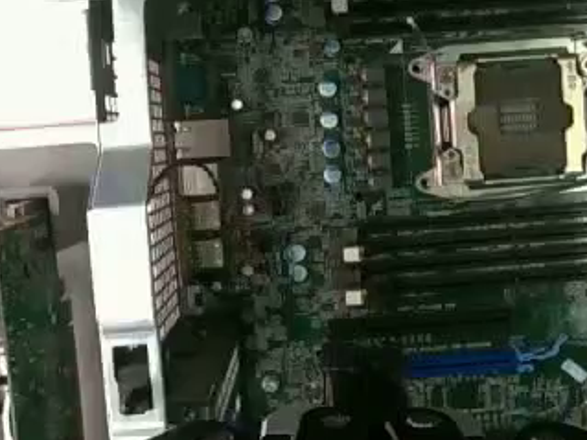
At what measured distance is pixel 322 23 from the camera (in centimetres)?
34.5

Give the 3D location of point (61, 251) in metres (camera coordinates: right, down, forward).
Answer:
(-0.116, 0.015, 0.372)

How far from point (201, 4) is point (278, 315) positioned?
0.157 m

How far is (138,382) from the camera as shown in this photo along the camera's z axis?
0.212 metres

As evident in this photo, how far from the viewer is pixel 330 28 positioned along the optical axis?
0.345 meters

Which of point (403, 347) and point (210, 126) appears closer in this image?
point (210, 126)

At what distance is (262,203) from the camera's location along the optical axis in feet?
1.158

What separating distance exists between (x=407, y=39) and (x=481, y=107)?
0.049 metres

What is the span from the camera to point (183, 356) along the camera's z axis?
30.2 centimetres

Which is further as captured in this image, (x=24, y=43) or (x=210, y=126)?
(x=24, y=43)

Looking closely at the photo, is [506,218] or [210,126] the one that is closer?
[210,126]

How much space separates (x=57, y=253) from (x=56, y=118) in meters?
0.068

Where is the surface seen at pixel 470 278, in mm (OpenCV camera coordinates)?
(87, 29, 357)

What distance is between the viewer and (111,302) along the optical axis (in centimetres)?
20.9

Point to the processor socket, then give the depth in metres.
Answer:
(519, 115), 0.345 metres

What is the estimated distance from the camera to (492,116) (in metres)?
0.346

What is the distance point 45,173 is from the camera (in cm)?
36.9
